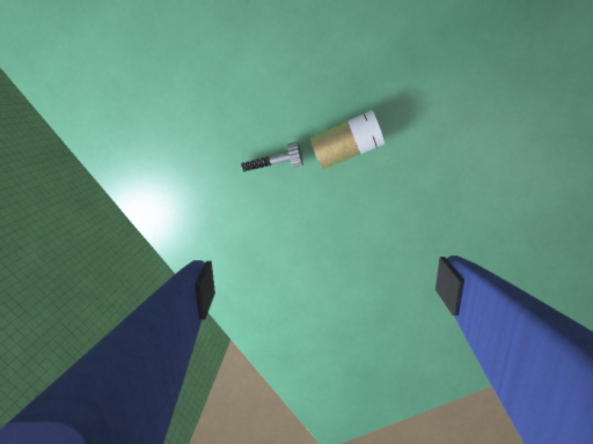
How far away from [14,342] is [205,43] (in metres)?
0.539

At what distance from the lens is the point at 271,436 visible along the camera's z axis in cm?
178.1

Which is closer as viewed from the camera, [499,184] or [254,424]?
[499,184]

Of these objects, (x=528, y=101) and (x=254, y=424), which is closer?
(x=528, y=101)

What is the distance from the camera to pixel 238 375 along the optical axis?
1.663 m

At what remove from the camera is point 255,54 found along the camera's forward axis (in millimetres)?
339

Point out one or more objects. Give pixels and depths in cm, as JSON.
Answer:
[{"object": "battery", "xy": [348, 140], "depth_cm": 32.6}, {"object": "bolt", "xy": [277, 158], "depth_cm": 35.5}]

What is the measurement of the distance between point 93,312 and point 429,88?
694 millimetres

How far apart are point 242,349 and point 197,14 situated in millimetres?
374

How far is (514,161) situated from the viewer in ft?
1.149

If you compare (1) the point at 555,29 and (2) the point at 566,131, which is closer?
(1) the point at 555,29

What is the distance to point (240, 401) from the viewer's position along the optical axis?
5.643 ft

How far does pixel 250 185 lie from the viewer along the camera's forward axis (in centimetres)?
38.5

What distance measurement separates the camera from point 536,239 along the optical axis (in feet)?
1.233

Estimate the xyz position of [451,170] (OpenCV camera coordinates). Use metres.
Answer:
(0.151, -0.050, 0.359)

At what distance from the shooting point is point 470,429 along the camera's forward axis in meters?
1.643

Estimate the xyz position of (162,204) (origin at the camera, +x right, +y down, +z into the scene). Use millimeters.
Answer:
(-146, -20, 402)

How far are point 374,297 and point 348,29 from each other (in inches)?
10.89
